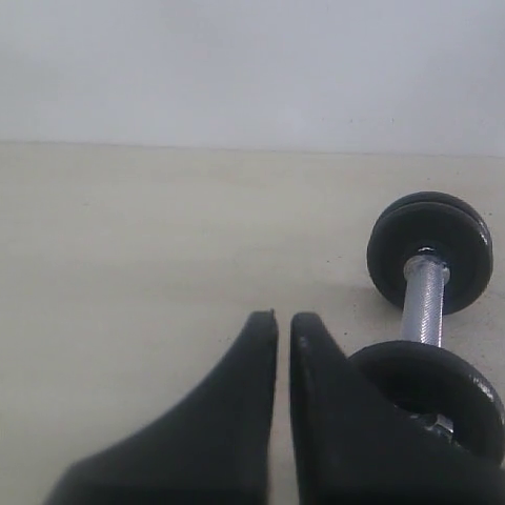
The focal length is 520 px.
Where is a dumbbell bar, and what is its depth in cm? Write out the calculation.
Pixel: (425, 301)
Endpoints: (405, 296), (443, 301)
Span in the image = sqrt((443 - 405)**2 + (301 - 296)**2) = 38 px
Actual span ~ 2.5 cm
Distance from the camera = focal length * actual span / span in the image = 520 * 2.5 / 38 = 34.2 cm
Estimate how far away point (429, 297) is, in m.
0.337
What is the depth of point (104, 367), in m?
0.352
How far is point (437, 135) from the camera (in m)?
0.663
